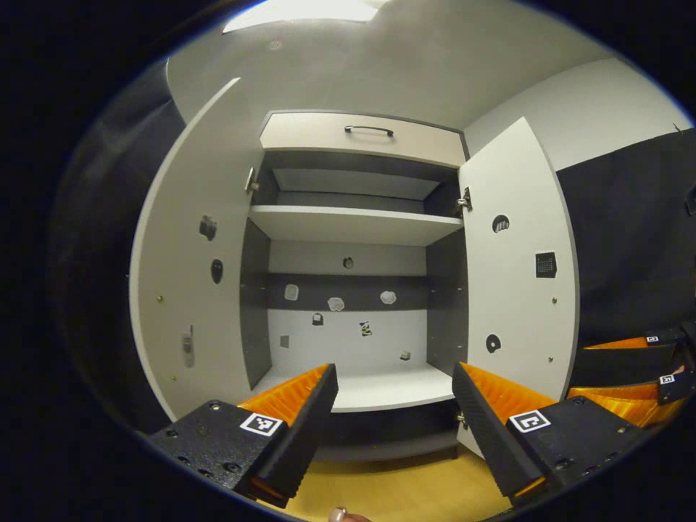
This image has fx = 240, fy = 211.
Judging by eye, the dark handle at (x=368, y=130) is 47cm from the camera.
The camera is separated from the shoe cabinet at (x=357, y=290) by 73cm.
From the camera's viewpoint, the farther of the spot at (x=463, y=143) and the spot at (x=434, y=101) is the spot at (x=434, y=101).
